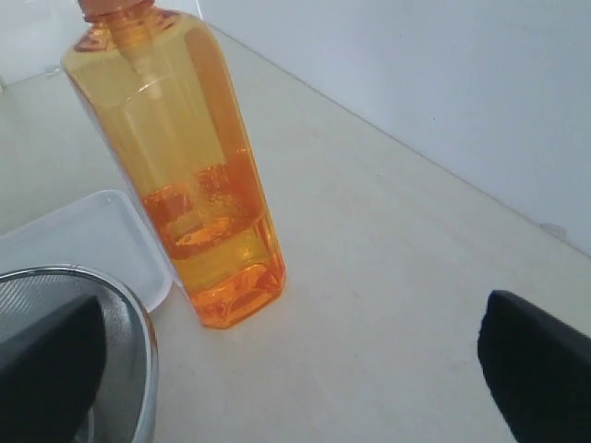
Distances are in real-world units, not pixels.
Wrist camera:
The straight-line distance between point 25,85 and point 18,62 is 5 centimetres.
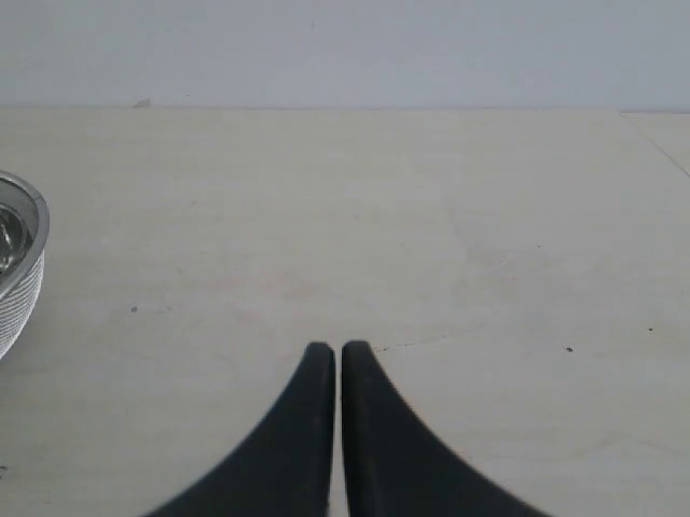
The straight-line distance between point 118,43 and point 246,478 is 66 centimetres.
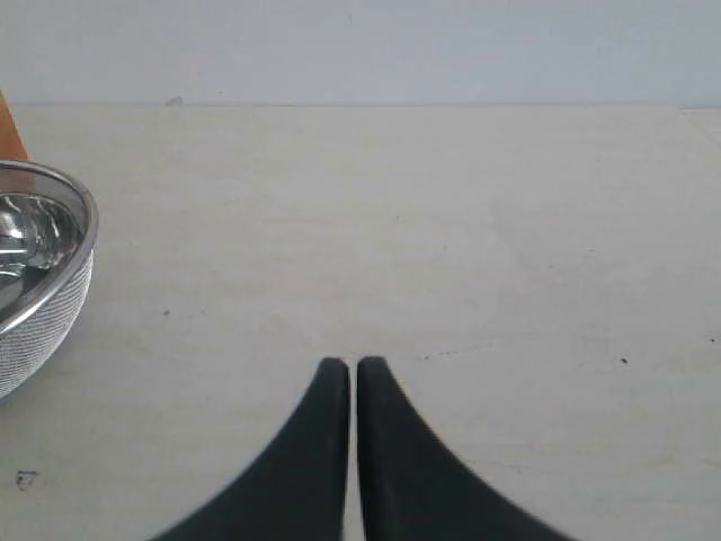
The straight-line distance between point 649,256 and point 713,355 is 10 centimetres.
